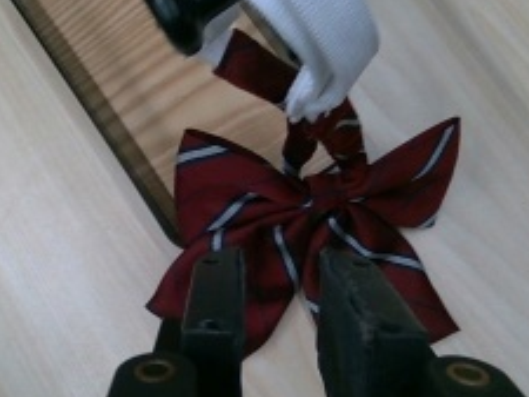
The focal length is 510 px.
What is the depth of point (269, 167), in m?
0.210
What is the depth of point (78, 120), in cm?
28.0
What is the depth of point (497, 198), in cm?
25.5
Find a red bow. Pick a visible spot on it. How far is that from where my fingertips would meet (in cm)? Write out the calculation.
Where the fingertips would meet: pixel (270, 281), depth ~ 11.2 cm
Red bow: pixel (262, 210), depth ~ 22.4 cm
Forward = object depth - fingertip depth = 22.4 - 11.2 = 11.2 cm
Right of the fingertips ~ 0.5 cm
Down from the fingertips ~ -2.4 cm
Total distance = sqrt(forward**2 + right**2 + down**2) = sqrt(11.2**2 + 0.5**2 + (-2.4)**2) = 11.5 cm
